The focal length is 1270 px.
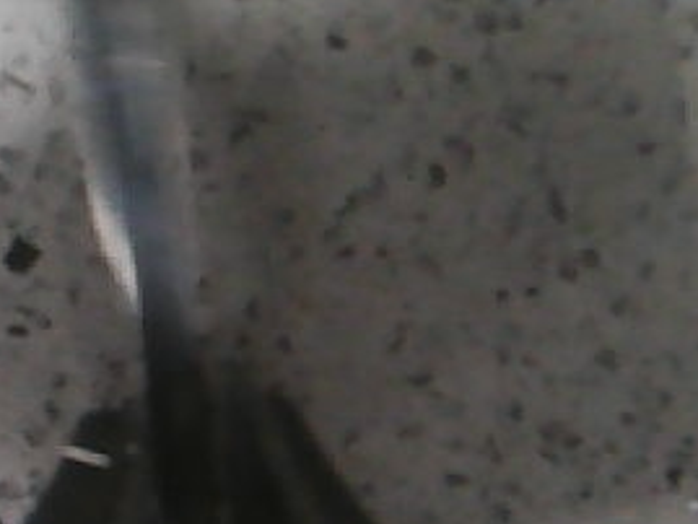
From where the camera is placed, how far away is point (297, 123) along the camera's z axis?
0.123 meters

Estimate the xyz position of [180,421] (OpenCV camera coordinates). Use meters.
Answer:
(-0.017, 0.016, 0.129)

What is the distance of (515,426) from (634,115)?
0.110 feet

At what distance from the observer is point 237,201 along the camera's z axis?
124mm

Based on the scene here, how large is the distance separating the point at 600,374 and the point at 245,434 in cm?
4.3

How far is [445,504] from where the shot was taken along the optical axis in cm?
13.7

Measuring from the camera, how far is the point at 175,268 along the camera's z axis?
125mm

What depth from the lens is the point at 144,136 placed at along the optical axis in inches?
4.76

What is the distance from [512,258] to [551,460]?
22mm

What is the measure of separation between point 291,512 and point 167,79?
46 millimetres

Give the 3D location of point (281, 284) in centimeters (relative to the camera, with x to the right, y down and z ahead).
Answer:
(-0.7, 0.2, 12.7)

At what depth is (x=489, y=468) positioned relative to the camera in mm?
137

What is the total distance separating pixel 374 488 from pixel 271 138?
38mm

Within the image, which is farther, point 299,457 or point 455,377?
point 455,377

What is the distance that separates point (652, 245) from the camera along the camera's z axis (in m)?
0.134

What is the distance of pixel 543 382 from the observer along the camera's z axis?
0.136m

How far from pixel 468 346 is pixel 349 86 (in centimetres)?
2.9

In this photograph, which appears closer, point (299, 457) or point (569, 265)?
point (299, 457)

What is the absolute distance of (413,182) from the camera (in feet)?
0.417

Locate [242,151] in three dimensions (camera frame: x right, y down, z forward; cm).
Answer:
(-1.0, -1.1, 12.3)

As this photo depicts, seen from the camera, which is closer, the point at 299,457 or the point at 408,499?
the point at 299,457
